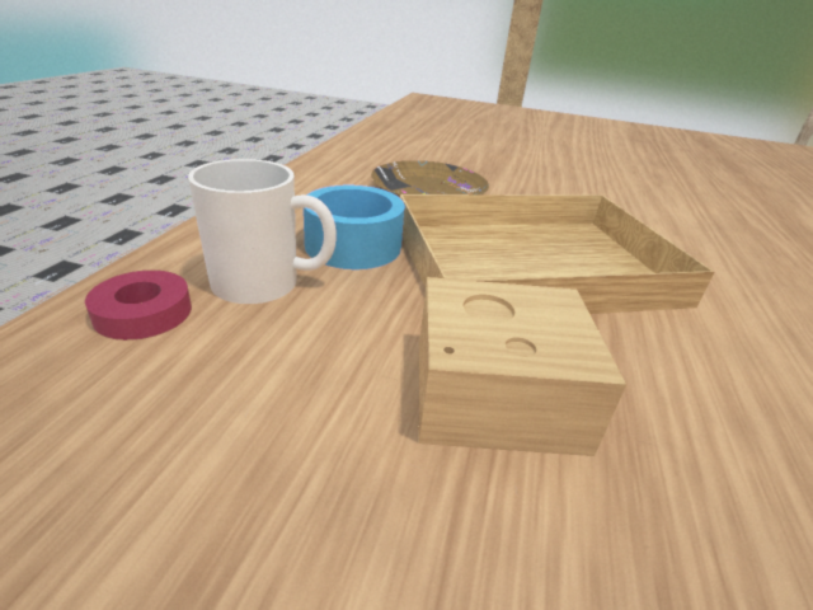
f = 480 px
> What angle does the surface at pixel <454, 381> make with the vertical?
0 degrees
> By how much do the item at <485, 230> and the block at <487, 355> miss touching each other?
0.030 m
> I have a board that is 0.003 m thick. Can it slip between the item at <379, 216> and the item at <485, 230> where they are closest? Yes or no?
yes
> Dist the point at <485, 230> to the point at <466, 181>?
0.151 m
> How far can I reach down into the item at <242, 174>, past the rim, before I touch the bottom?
0.095 m
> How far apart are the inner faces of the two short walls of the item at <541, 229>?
0.248 m
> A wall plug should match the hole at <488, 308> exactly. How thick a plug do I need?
0.034 m
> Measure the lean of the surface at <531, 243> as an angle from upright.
90 degrees
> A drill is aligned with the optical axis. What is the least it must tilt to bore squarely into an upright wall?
33 degrees
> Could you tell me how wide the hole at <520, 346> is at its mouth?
0.018 m
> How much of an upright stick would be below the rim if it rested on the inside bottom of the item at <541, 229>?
0.037 m
